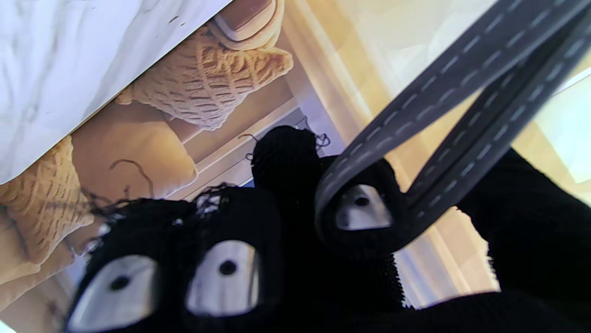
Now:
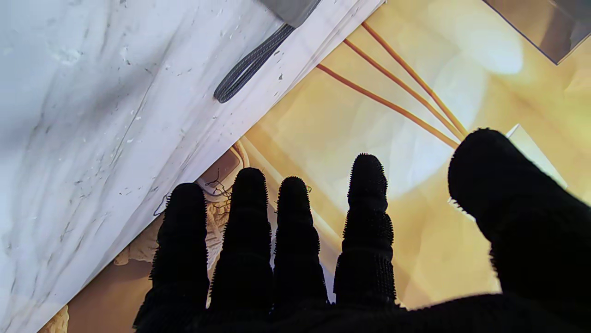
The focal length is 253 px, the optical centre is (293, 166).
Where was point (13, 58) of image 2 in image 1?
out of view
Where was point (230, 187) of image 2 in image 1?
[255, 33]
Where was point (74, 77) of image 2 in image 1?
out of view
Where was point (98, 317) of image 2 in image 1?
[101, 154]
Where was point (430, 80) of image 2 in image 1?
out of view
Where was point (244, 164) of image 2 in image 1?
[277, 6]
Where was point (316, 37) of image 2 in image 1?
out of view
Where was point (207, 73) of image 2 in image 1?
out of view
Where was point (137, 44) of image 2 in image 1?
out of view
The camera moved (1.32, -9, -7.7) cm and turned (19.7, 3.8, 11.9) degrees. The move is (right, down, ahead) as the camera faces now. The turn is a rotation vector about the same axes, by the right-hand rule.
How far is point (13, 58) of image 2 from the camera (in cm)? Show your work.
Same point in image 1: out of view, so can't triangulate
Estimated depth ≈ 11.9 cm
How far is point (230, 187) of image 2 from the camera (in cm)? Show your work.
Same point in image 1: (255, 33)
Lens distortion: small
Without the rotation = (255, 33) rotated by (-19.7, -3.8, -11.9) degrees = (227, 140)
Shift in y = 140 - 187 = -47 px
Pixels from centre = 140 - 166 = -26 px
Depth = (focal length · move down - pixels from centre · move ahead) / shift = (253 · (-9) - (-26) · (-7.7)) / (-47) = (-2277 - 200.2) / (-47) = -2477.2 / (-47) = 52.7 cm
